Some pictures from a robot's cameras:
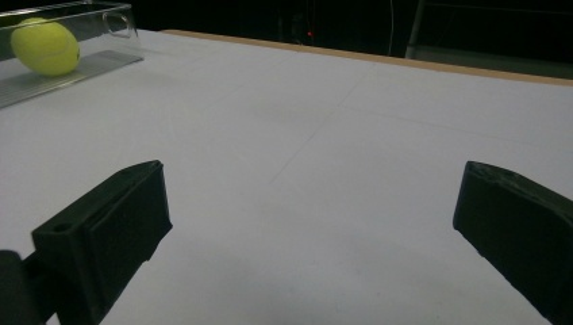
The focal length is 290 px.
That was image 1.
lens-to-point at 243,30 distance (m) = 1.44
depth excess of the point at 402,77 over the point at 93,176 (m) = 0.14
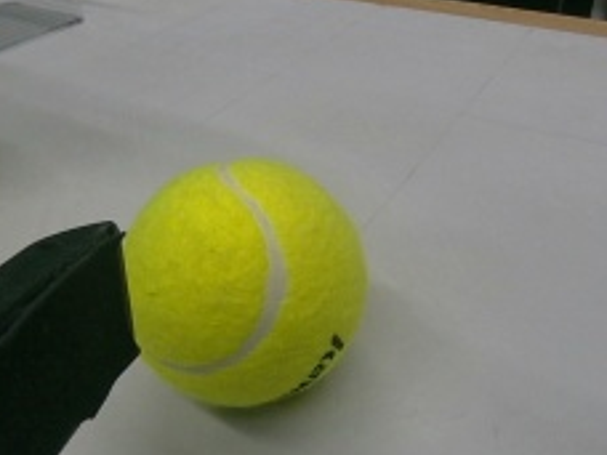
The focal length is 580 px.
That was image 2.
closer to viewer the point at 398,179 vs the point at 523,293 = point at 523,293
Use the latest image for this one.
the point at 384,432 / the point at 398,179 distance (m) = 0.13
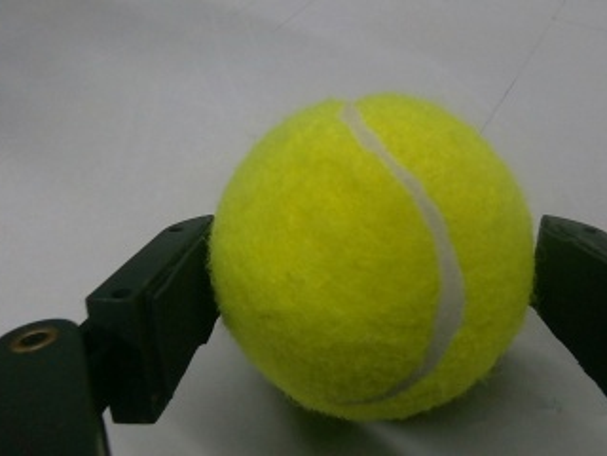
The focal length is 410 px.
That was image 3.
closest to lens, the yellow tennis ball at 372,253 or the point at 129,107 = yellow tennis ball at 372,253
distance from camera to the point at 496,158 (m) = 0.06
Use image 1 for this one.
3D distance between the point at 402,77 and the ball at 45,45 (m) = 0.41
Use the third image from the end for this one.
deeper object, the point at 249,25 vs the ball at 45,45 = point at 249,25
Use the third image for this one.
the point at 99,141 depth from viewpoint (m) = 0.18
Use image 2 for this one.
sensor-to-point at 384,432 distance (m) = 0.16
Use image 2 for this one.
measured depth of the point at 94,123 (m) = 0.32
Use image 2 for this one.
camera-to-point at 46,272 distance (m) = 0.07
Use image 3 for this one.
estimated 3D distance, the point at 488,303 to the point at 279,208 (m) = 0.04
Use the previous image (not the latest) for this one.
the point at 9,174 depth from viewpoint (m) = 0.28
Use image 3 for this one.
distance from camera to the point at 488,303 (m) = 0.06
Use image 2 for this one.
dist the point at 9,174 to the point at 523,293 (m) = 0.23
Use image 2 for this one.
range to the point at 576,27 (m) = 0.42
